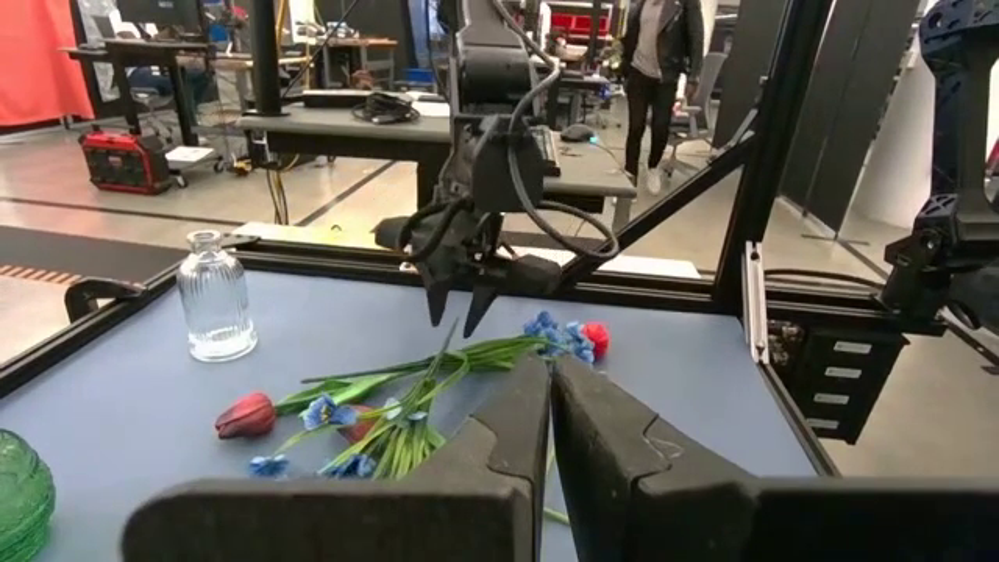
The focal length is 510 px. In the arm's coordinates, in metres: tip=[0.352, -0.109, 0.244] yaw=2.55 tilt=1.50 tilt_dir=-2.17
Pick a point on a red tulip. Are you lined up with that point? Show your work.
Red tulip: at (247, 419)
Spot straight below the gripper: below the picture
Gap right in the picture: about -0.199 m
Gap up in the picture: about 0.237 m
Picture right, in the arm's axes = (cos(yaw), sin(yaw)) = (cos(2.55), sin(2.55)) = (-0.830, 0.558)
Picture up, in the arm's axes = (-sin(yaw), cos(yaw)) = (-0.558, -0.830)
Move = gap right * picture right + gap up * picture up = -0.199 * (-0.830, 0.558) + 0.237 * (-0.558, -0.830) = (0.033, -0.308) m
New position = tip + move = (0.352, -0.109) + (0.033, -0.308) = (0.385, -0.417) m
Length of the move = sqrt(0.033^2 + (-0.308)^2) = 0.310 m
Lined up (within 0.02 m)? 0.310 >= 0.02, so no
